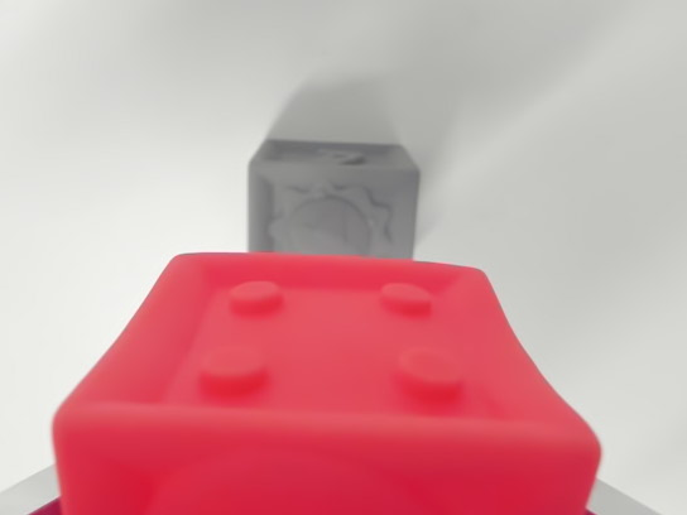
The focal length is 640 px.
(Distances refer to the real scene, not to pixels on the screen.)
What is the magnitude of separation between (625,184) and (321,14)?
0.135 metres

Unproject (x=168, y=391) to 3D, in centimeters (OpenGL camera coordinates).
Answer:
(-1.9, -1.5, -7.0)

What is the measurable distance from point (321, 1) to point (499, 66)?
70mm

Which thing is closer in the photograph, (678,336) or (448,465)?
(448,465)

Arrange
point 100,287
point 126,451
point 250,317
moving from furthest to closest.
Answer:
1. point 100,287
2. point 250,317
3. point 126,451

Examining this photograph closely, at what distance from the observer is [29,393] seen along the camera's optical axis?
28.2cm

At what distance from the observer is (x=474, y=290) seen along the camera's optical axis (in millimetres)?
101

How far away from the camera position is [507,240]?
26.2cm

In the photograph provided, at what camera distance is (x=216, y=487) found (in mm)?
68

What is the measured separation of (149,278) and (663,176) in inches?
8.27

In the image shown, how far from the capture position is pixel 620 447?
0.960 feet

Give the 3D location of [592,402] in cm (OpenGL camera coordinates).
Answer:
(11.0, -6.4, -28.5)

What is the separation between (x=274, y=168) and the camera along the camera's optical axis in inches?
7.96

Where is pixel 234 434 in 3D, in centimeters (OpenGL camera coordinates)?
(-1.1, -1.8, -6.5)

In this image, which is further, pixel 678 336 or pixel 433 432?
pixel 678 336

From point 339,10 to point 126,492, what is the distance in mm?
203

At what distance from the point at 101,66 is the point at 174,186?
0.168 ft

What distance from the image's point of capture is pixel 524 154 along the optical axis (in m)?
0.251

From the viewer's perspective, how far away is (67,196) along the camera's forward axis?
0.254m

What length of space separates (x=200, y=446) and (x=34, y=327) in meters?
0.237

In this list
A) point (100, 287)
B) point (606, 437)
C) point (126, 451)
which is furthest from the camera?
point (606, 437)

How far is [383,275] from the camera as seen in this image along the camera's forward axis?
3.98 inches

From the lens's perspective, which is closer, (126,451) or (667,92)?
(126,451)
